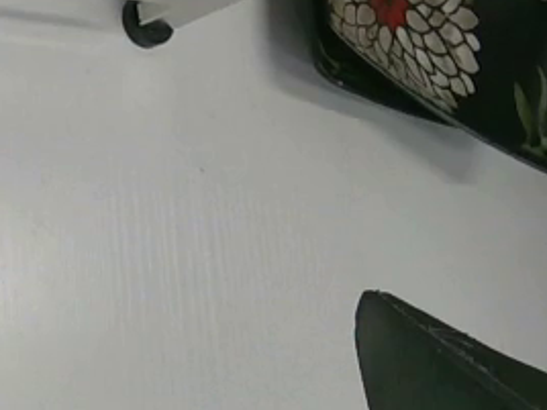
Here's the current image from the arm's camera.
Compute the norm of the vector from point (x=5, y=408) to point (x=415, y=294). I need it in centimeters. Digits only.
25.3
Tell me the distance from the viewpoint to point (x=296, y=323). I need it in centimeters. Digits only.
39.6
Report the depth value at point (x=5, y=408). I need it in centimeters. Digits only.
28.4
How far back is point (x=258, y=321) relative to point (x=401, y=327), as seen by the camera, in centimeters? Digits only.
24.7
